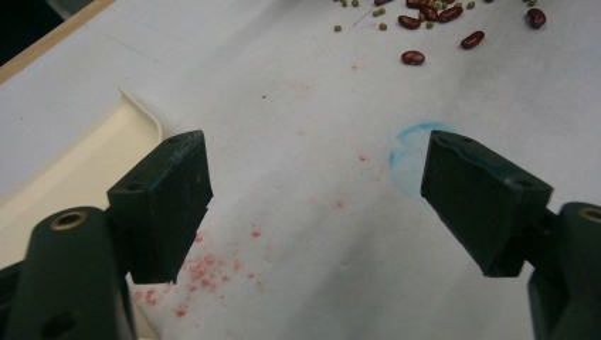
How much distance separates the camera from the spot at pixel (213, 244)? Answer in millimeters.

around 164 millimeters

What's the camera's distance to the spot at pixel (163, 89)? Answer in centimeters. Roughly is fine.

around 24 centimeters

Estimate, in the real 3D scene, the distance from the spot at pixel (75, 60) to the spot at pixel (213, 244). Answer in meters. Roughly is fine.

around 0.27 meters

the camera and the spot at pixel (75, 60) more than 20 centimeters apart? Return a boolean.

true

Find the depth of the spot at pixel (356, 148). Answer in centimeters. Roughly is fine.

around 17 centimeters

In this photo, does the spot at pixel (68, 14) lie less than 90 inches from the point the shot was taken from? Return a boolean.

true

